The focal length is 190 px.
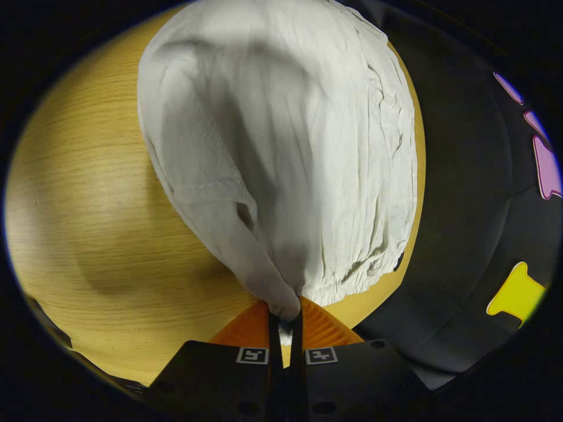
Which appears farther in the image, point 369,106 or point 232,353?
point 369,106

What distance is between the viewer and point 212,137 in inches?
3.20

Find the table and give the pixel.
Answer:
(90,234)

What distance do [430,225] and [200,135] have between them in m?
0.501

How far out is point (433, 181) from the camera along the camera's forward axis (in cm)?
34.1

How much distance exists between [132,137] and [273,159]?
81 mm

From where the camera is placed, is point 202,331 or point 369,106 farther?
point 369,106

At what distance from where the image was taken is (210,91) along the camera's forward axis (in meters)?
0.078

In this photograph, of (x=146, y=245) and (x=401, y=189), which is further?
(x=401, y=189)

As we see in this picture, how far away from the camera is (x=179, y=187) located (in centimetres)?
7.7

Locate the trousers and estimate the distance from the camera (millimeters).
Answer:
(290, 164), 112 millimeters

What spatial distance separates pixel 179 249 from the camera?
0.288ft

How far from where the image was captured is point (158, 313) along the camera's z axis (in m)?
0.081

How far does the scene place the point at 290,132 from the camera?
0.360 feet

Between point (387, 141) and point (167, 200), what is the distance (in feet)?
0.753

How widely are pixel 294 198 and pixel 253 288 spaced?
0.220 feet

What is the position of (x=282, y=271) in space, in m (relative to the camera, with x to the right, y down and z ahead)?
(0.001, 0.046, 0.119)

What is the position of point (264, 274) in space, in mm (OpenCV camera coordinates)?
(-10, 41, 101)

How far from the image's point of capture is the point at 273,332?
0.247 ft
